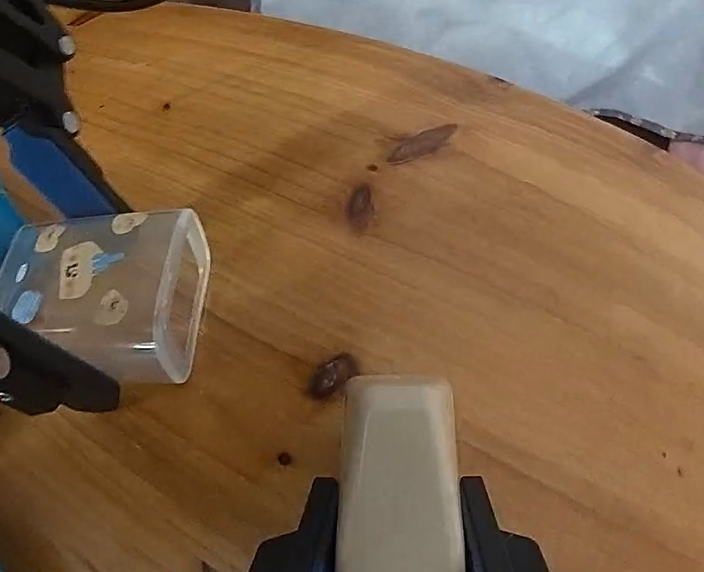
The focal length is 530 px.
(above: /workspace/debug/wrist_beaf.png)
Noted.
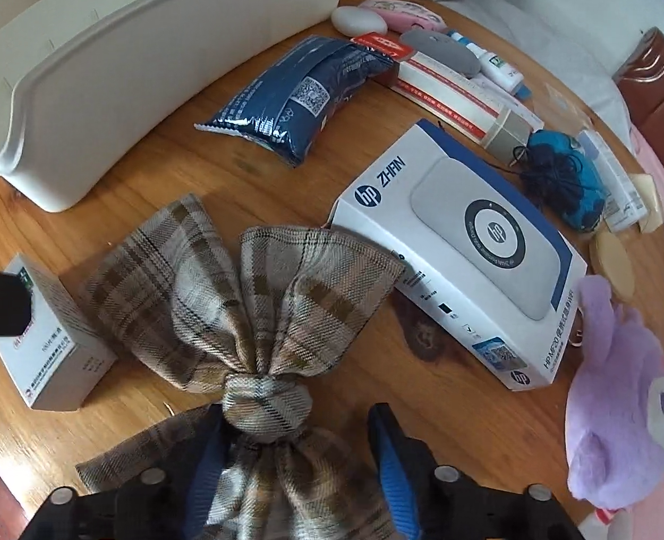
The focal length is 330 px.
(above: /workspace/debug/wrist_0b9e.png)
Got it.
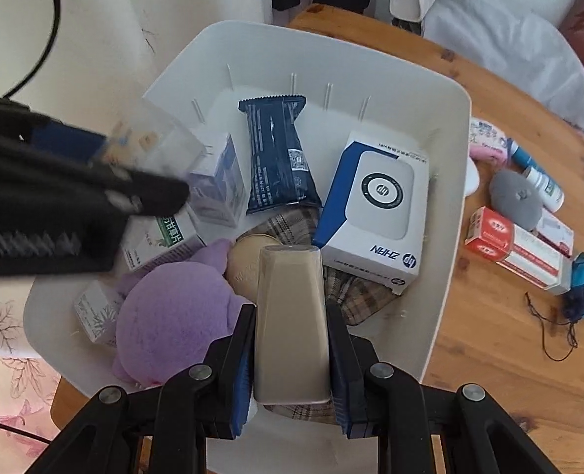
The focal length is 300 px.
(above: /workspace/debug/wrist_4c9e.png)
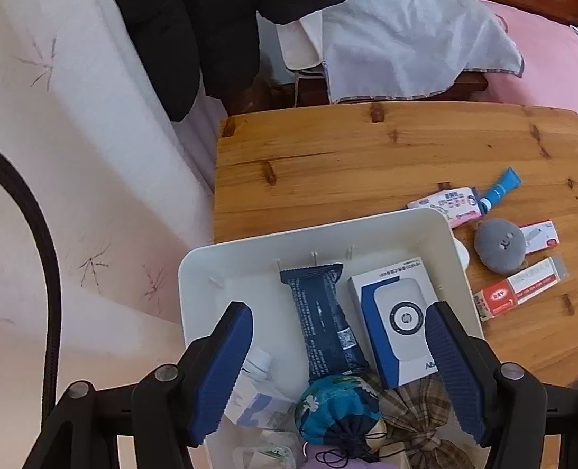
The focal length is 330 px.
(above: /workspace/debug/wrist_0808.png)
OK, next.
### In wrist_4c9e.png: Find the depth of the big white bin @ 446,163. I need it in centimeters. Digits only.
21.5

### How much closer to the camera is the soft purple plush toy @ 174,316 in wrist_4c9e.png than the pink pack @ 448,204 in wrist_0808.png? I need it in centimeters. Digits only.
15.1

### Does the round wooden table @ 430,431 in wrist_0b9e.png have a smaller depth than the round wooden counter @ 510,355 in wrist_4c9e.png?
yes

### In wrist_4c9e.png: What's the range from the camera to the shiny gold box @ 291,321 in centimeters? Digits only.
9.8

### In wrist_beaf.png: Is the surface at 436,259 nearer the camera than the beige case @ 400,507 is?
no

